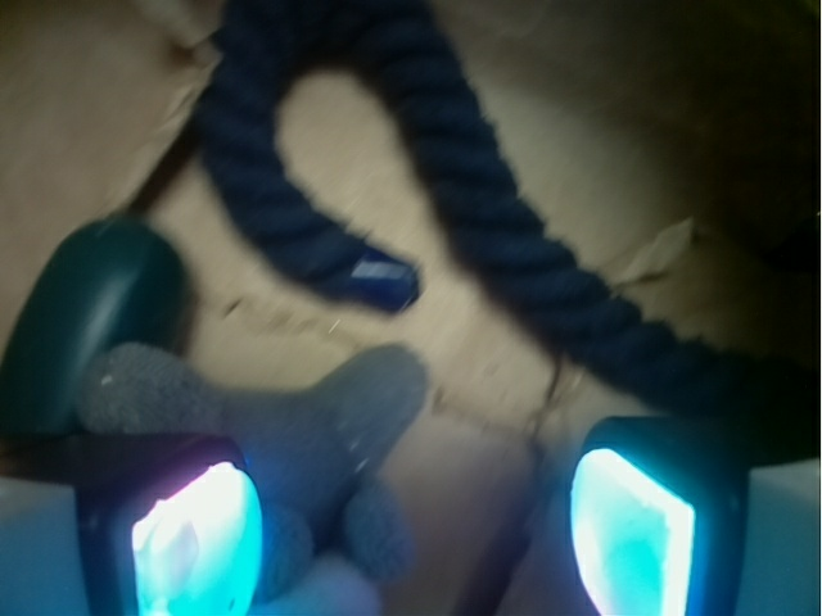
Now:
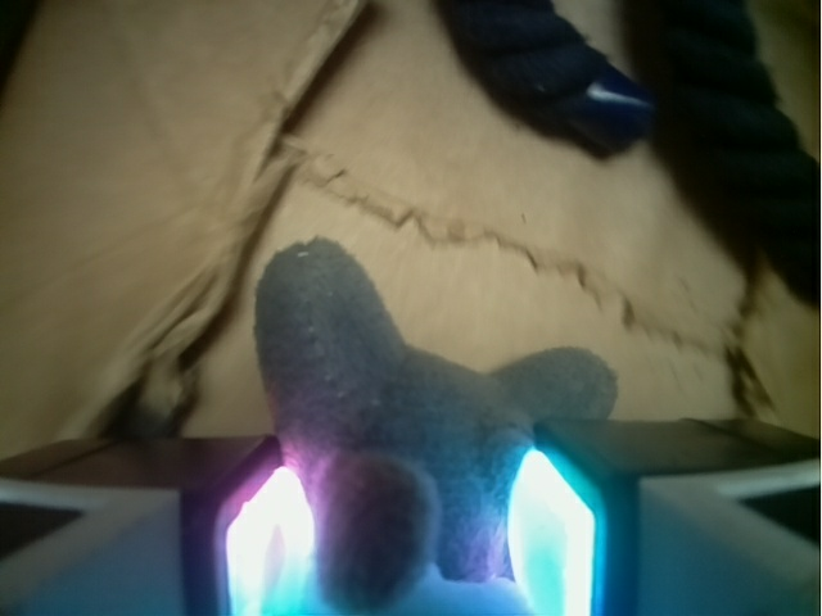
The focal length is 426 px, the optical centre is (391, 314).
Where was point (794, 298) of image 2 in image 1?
[598, 388]
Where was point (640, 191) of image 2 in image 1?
[458, 287]
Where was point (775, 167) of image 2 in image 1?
[565, 280]
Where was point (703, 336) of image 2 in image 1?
[508, 420]
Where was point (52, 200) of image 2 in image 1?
out of view
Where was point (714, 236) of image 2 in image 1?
[525, 330]
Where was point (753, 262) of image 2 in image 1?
[560, 354]
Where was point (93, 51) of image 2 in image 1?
out of view
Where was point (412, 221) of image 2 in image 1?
[243, 306]
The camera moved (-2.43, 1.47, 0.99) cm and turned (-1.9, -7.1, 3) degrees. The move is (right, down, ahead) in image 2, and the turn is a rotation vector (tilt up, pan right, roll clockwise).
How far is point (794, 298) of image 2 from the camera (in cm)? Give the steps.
In image 1: (598, 388)
Lens distortion: too large to triangulate
Depth ≈ 8.2 cm
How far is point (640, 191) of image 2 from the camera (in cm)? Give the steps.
In image 1: (458, 287)
Lens distortion: too large to triangulate
Depth ≈ 8.5 cm
